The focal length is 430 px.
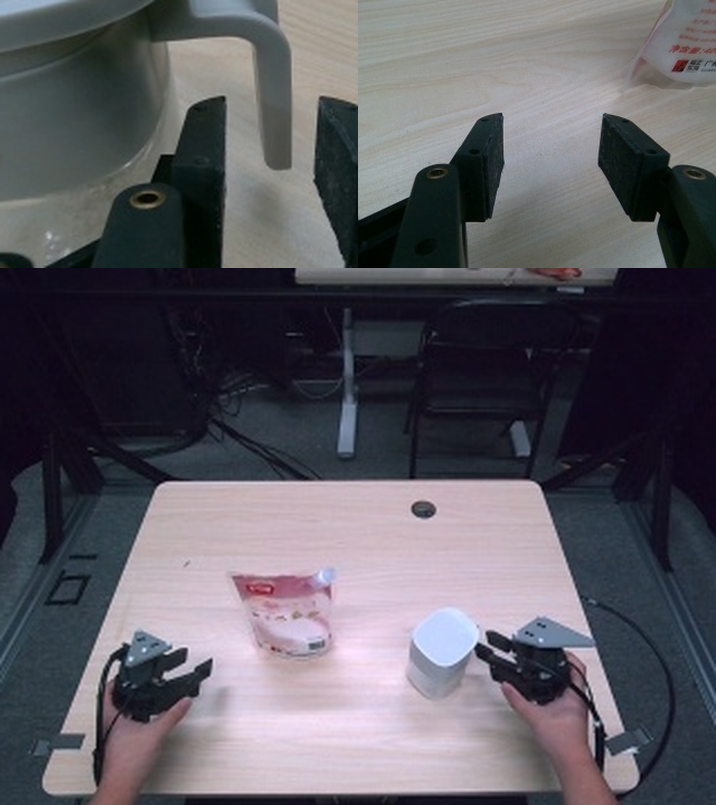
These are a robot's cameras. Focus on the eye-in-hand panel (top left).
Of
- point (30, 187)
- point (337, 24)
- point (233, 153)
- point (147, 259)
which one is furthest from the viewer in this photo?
point (337, 24)

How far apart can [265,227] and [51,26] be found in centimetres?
11.8

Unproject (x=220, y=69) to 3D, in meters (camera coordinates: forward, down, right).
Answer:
(0.212, -0.033, 0.021)

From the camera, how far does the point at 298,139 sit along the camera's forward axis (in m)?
0.181

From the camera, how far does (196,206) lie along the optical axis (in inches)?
3.00

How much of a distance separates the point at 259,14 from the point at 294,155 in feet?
0.290

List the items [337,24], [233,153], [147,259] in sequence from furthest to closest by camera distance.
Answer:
1. [337,24]
2. [233,153]
3. [147,259]

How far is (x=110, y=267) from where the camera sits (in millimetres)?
58

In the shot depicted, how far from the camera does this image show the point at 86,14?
0.068 m

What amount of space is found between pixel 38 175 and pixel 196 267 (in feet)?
0.129

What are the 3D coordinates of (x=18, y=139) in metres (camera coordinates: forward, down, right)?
(0.086, 0.001, -0.030)

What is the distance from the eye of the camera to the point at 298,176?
6.69 inches

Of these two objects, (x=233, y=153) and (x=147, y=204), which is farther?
(x=233, y=153)

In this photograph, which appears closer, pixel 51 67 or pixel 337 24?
pixel 51 67

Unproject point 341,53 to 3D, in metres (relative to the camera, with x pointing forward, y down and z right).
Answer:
(0.209, -0.041, 0.084)

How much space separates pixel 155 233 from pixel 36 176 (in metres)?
0.041

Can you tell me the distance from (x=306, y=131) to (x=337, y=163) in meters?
0.100

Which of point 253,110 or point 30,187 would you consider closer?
point 30,187

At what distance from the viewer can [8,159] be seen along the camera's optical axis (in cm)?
9.0

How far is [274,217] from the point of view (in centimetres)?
16.1

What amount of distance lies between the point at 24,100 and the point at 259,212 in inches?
4.27

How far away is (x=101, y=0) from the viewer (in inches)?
2.67

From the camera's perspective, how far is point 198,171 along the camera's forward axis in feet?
0.246
